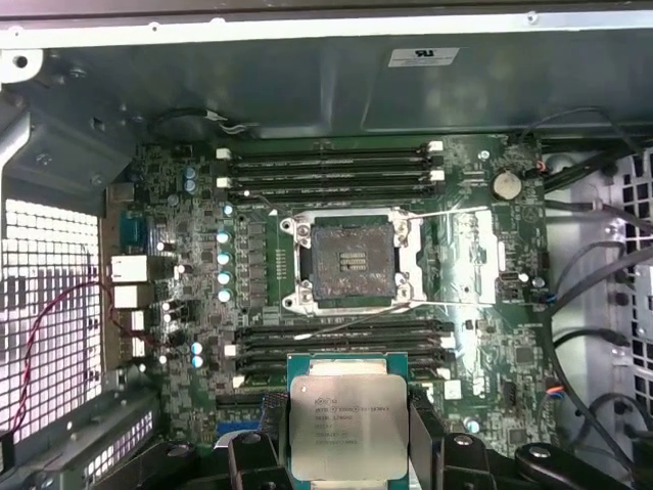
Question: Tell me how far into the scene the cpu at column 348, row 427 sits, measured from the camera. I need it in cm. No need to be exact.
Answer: around 15 cm

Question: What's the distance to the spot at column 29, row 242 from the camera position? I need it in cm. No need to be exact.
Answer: around 19 cm

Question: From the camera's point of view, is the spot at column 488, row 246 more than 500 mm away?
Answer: no

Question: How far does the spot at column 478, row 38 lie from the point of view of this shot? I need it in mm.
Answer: around 154 mm

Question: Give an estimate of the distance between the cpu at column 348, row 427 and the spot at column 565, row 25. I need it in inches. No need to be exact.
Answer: around 7 in

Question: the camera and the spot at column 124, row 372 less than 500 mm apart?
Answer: yes

